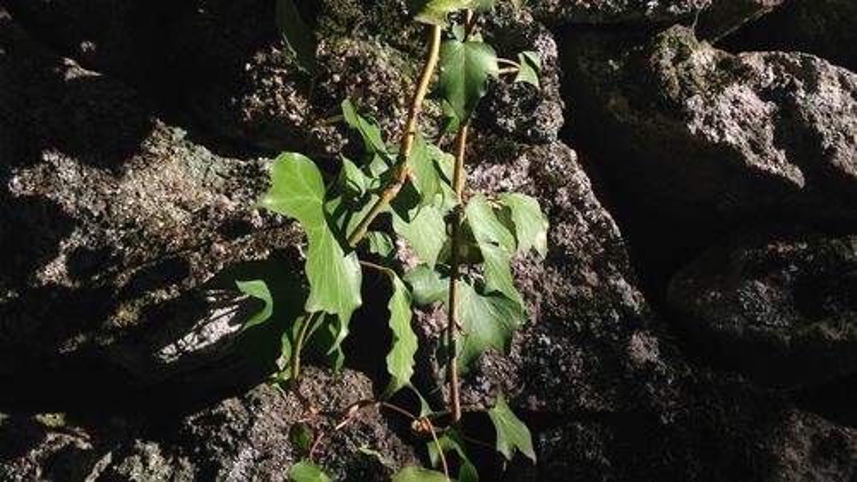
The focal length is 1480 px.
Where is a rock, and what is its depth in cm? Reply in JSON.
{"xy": [266, 438], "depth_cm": 85.5}
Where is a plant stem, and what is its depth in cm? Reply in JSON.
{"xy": [456, 273], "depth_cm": 78.9}
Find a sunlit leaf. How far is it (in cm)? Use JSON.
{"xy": [319, 235], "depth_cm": 69.7}
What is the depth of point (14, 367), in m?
0.84
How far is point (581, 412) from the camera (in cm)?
87.0
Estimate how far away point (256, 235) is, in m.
0.85
